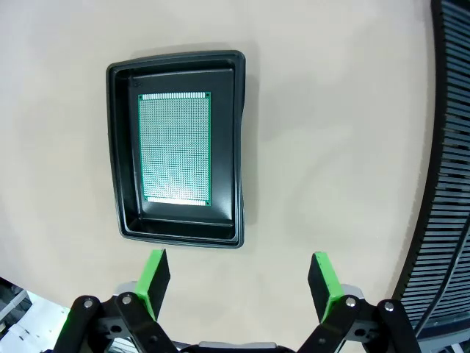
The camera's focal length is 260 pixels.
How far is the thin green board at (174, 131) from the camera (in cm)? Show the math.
True size ≈ 12.0 cm
Edge pixels: (174, 93), (174, 203)
Size in pixels = 203 − 93 = 110 px
Depth = focal length × true size / size in pixels = 260 × 12.0 / 110 = 28.4 cm
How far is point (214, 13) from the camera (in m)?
0.23
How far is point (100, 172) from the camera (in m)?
0.29
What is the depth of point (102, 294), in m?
0.36
